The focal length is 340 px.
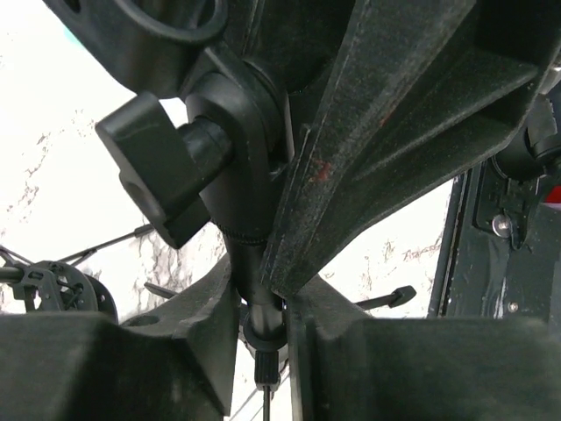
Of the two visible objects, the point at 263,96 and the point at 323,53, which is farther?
the point at 323,53

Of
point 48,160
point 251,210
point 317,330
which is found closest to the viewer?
point 317,330

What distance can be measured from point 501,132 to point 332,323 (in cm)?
7.0

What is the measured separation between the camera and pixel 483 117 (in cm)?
9.4

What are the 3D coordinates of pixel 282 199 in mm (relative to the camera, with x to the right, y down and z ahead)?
(0, -4, 82)

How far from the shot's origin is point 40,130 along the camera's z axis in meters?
0.417

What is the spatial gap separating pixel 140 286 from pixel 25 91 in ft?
0.945

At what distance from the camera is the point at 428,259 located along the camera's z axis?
41.4 cm

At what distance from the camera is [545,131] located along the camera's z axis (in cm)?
33.1

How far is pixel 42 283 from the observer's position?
21.4cm

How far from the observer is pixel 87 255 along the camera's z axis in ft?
1.269

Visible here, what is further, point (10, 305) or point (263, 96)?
point (10, 305)

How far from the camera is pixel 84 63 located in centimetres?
43.8

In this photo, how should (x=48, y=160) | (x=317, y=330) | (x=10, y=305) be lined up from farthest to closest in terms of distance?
(x=48, y=160), (x=10, y=305), (x=317, y=330)

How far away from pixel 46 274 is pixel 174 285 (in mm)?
180

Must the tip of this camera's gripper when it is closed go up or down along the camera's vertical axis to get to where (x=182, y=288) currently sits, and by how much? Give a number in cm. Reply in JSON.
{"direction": "down", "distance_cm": 6.6}

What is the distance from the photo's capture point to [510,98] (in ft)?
0.277

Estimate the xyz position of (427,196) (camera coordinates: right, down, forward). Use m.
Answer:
(0.182, -0.023, 0.431)

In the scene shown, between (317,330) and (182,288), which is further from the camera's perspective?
(182,288)

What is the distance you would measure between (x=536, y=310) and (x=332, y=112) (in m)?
0.469

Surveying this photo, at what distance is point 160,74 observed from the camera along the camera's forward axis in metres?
0.064

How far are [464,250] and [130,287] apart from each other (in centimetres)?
39.9

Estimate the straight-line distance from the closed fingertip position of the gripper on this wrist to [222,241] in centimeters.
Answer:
26.3

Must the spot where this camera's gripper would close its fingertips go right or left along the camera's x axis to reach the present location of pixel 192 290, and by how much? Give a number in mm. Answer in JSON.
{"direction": "left", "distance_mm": 19}

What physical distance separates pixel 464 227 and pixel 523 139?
11.8 centimetres

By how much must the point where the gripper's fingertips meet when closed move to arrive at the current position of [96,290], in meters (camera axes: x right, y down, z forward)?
(-0.127, 0.036, 0.096)

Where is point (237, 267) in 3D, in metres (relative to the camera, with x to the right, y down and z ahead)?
(-0.014, 0.017, 0.107)
